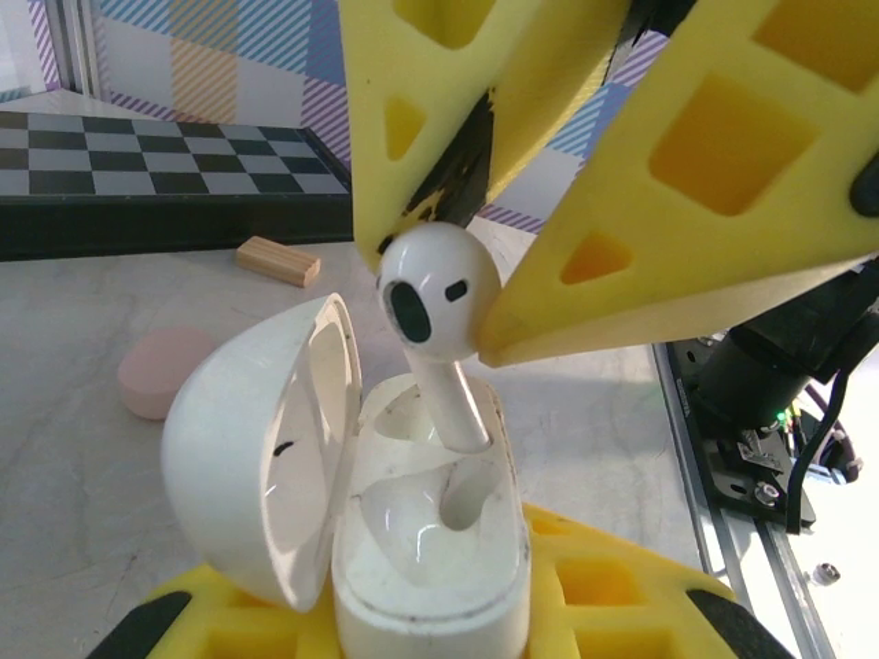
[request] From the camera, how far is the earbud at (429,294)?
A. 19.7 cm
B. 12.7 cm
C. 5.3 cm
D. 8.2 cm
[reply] C
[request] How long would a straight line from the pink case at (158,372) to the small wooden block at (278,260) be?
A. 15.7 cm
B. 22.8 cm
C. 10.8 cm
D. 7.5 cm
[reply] A
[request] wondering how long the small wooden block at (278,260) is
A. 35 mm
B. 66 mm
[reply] B
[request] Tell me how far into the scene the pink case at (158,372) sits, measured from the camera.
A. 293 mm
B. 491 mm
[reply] A
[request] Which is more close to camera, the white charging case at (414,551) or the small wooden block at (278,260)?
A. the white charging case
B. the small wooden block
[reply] A
